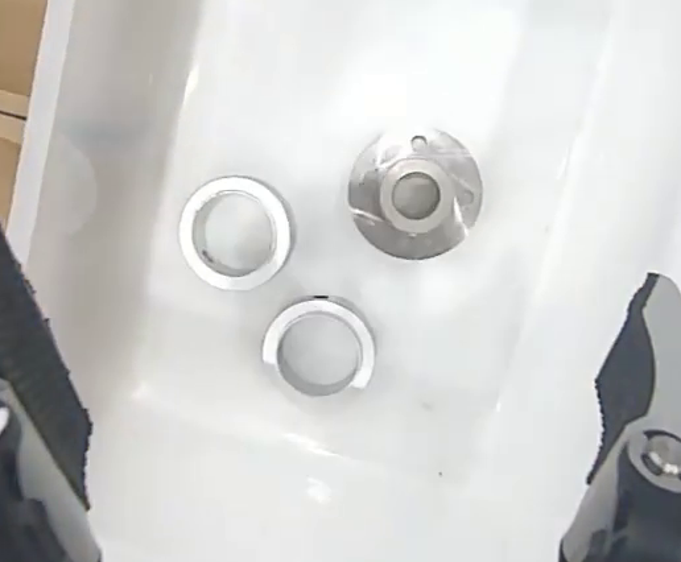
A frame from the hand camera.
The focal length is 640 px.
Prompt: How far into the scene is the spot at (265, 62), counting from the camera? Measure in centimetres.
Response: 26.7 centimetres

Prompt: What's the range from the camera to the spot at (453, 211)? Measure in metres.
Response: 0.262 metres

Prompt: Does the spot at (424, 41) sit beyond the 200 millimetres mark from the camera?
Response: yes

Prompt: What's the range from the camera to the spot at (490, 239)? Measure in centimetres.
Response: 27.3 centimetres

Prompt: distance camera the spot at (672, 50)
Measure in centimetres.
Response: 25.5 centimetres

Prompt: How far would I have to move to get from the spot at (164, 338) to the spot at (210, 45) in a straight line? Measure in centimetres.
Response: 13.3 centimetres

